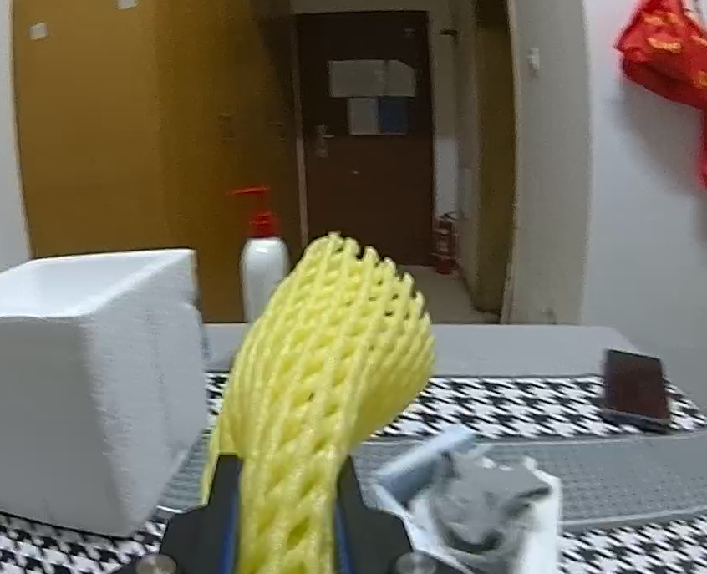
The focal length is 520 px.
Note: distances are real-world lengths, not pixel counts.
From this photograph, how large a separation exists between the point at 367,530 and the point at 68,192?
179.5 cm

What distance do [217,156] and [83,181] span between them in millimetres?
641

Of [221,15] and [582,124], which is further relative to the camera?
[221,15]

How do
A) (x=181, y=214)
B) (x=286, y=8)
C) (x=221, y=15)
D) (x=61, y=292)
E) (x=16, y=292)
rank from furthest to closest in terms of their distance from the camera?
1. (x=286, y=8)
2. (x=221, y=15)
3. (x=181, y=214)
4. (x=61, y=292)
5. (x=16, y=292)

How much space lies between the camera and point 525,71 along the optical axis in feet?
6.185

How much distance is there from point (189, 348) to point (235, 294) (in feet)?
6.347

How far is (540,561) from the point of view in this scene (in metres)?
0.273

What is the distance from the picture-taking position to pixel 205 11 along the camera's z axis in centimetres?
181.7

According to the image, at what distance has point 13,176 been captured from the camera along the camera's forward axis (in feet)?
4.892

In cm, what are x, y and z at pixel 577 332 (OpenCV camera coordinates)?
(31.2, 5.7, 66.0)

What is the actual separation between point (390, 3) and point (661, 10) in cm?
292.0

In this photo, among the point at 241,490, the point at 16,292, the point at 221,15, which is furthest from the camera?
the point at 221,15

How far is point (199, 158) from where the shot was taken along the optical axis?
183.0 cm

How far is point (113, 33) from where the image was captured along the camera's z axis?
4.549ft

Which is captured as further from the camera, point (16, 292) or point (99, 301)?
point (16, 292)

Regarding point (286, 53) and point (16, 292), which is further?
point (286, 53)

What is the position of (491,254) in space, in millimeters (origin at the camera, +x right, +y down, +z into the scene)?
(817, -200, 2946)

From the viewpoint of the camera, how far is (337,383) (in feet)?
0.397

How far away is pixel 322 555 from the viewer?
0.095 meters

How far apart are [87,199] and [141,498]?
60.07 inches

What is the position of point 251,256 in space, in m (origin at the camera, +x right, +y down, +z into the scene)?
(-0.102, -0.032, 0.513)

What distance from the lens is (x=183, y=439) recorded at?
1.252 ft

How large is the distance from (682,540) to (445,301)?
3.028 m
